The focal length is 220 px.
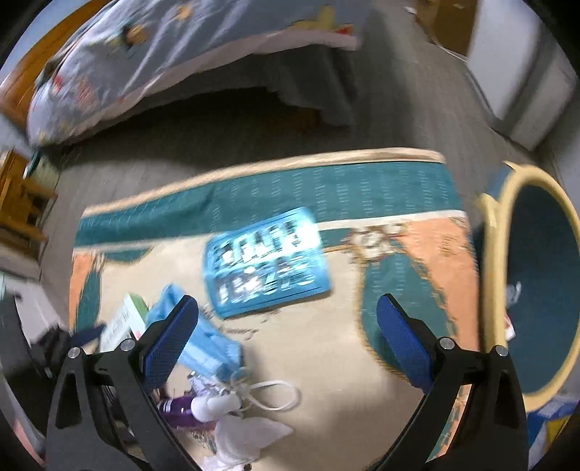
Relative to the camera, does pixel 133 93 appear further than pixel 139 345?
Yes

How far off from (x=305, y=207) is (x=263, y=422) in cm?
17.9

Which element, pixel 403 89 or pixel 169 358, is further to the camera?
pixel 403 89

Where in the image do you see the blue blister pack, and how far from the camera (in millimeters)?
(268,264), 165 millimeters

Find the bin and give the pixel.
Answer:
(536, 282)

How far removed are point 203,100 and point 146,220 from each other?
2.080ft

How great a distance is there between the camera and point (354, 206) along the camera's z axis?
173mm

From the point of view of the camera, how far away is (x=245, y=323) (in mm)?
165

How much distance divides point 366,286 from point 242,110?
60.8cm

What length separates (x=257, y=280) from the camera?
163mm

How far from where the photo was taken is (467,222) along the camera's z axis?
14.9 centimetres

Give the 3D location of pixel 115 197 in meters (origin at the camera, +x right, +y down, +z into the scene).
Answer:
(-0.577, -0.134, 0.575)

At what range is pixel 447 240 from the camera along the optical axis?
0.484 ft

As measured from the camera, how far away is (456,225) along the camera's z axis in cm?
14.8

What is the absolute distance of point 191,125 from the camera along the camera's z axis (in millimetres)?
591

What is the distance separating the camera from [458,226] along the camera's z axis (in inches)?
5.82

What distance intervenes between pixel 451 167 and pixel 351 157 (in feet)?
1.362

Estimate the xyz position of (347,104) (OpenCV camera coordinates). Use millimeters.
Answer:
(124, -272, 386)

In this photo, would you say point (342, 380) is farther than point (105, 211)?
No
